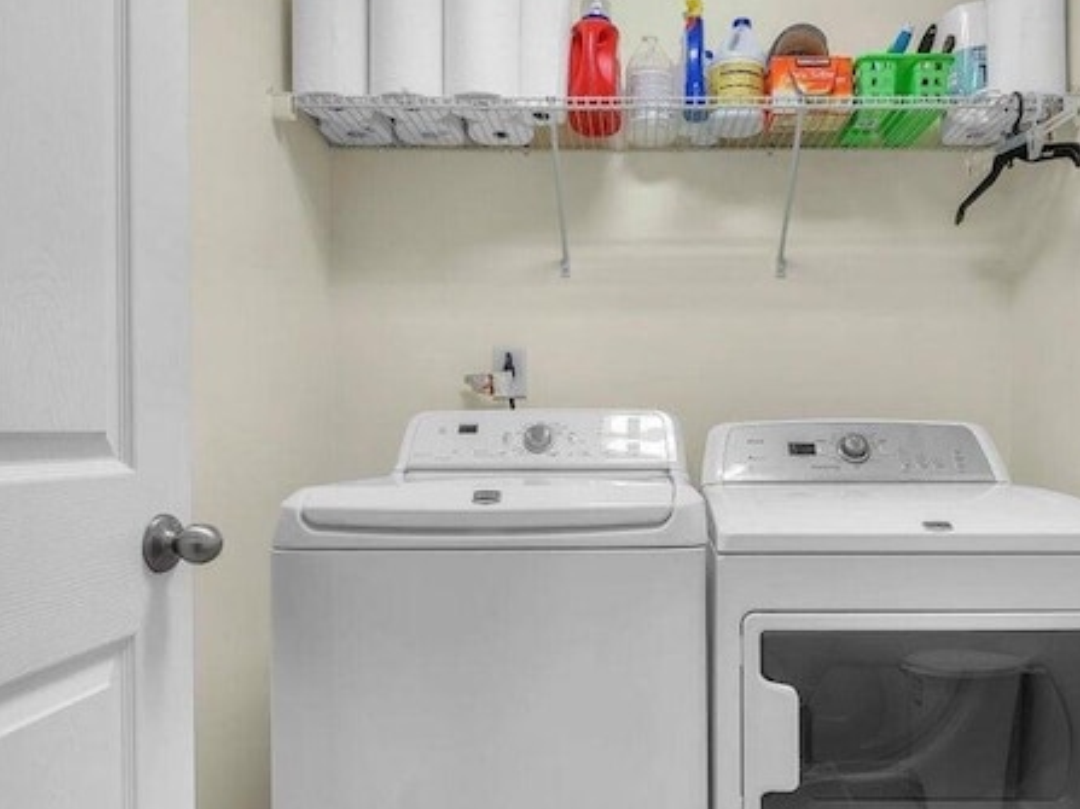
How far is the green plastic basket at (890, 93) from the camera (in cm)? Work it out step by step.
Opposite edges: (841, 144), (953, 56)
Physical span ≈ 32.3 cm
Span in the image = √((953 - 841)² + (144 - 56)²) = 142 px
Focal length ≈ 880 px
Depth = focal length · physical span / span in the image = 880 · 32.3 / 142 = 200.2 cm
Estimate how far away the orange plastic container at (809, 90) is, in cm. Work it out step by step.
Opposite edges: (766, 93), (853, 93)
Physical span ≈ 19.5 cm
Span in the image = 853 - 766 = 87 px
Depth = focal length · physical span / span in the image = 880 · 19.5 / 87 = 197.2 cm
